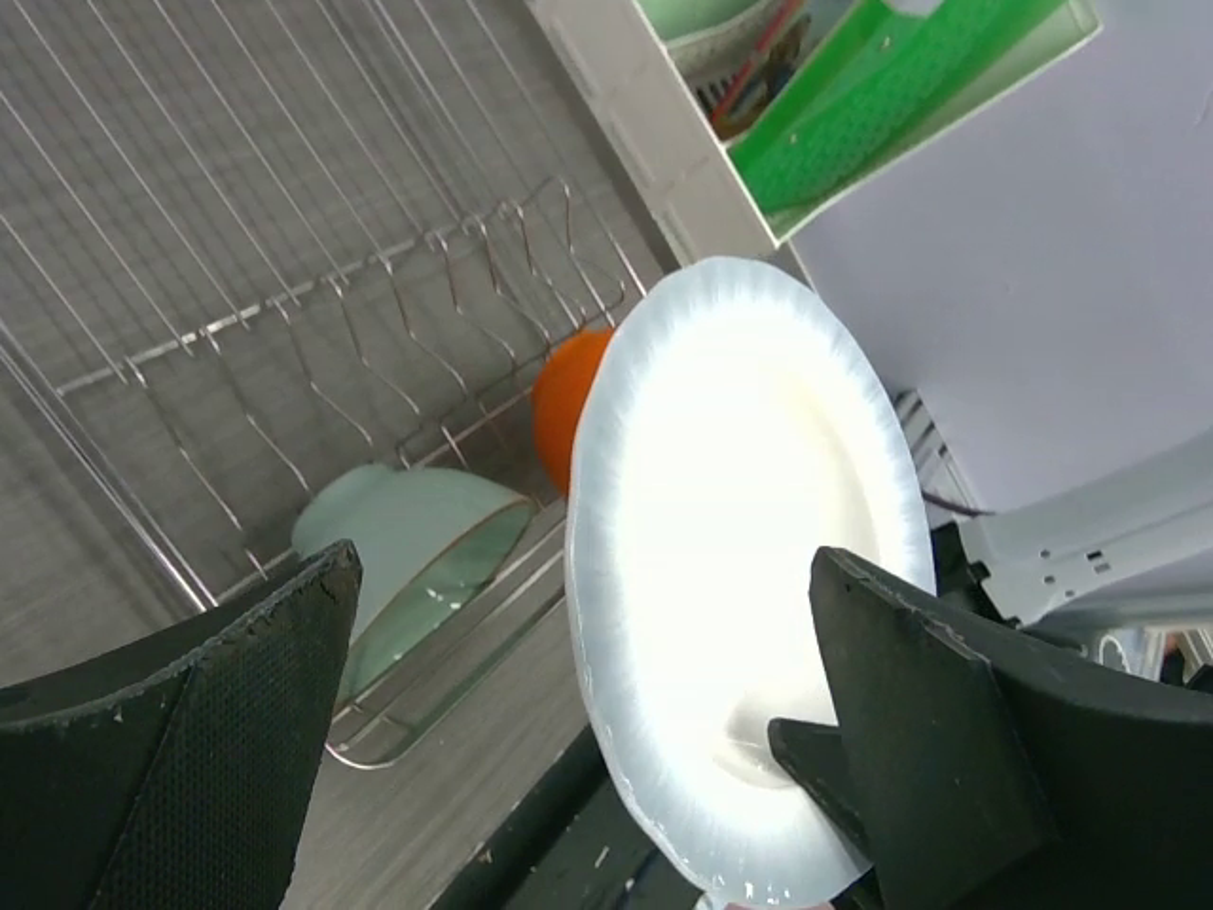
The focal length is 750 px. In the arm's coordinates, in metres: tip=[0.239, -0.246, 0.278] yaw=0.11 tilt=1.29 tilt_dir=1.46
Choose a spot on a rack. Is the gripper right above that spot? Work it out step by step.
Rack: at (300, 256)
Where the gripper would land: (256, 647)
Error right in the picture ≈ -0.008 m, ignoring height (the point only appears right of the landing spot because of the viewpoint)
Error up in the picture ≈ 0.210 m
Picture right, in the arm's axes = (cos(yaw), sin(yaw)) = (cos(0.11), sin(0.11)) = (0.994, 0.110)
Picture up, in the arm's axes = (-sin(yaw), cos(yaw)) = (-0.110, 0.994)
Move = error right × picture right + error up × picture up = -0.008 × (0.994, 0.110) + 0.210 × (-0.110, 0.994) = (-0.031, 0.208) m
New position = tip + move = (0.239, -0.246) + (-0.031, 0.208) = (0.208, -0.038) m
Distance to move = √((-0.031)² + 0.208²) = 0.210 m
Lined up (within 0.02 m)? 0.210 ≥ 0.02, so no
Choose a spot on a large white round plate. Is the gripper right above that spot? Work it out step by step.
Large white round plate: at (740, 446)
Where the gripper would land: (256, 647)
Error right in the picture ≈ 0.093 m
Error up in the picture ≈ 0.056 m
Picture right, in the arm's axes = (cos(yaw), sin(yaw)) = (cos(0.11), sin(0.11)) = (0.994, 0.110)
Picture up, in the arm's axes = (-sin(yaw), cos(yaw)) = (-0.110, 0.994)
Move = error right × picture right + error up × picture up = 0.093 × (0.994, 0.110) + 0.056 × (-0.110, 0.994) = (0.086, 0.066) m
New position = tip + move = (0.239, -0.246) + (0.086, 0.066) = (0.325, -0.180) m
Distance to move = √(0.086² + 0.066²) = 0.108 m
Lined up (within 0.02 m)? 0.108 ≥ 0.02, so no
